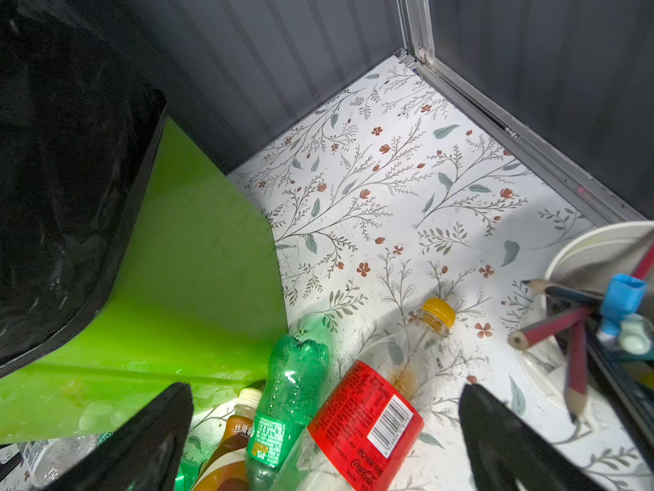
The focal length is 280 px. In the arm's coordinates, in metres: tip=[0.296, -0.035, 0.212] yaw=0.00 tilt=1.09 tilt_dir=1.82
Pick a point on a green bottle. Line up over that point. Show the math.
Green bottle: pixel (289, 403)
Going straight down, the gripper lands at: (403, 413)
Offset right in the image ~ -0.102 m
Offset up in the image ~ 0.010 m
Image right, in the arm's axes = (cos(yaw), sin(yaw)) = (cos(0.00), sin(0.00)) = (1.000, 0.000)
Image up, in the arm's axes = (-sin(yaw), cos(yaw)) = (0.000, 1.000)
Move = offset right * image right + offset up * image up = -0.102 * (1.000, 0.000) + 0.010 * (0.000, 1.000) = (-0.102, 0.010) m
Goal = tip + move = (0.296, -0.035) + (-0.102, 0.010) = (0.194, -0.025) m
Length of the move = sqrt((-0.102)**2 + 0.010**2) = 0.102 m
Lined up before moving (within 0.02 m)? 0.102 >= 0.02, so no
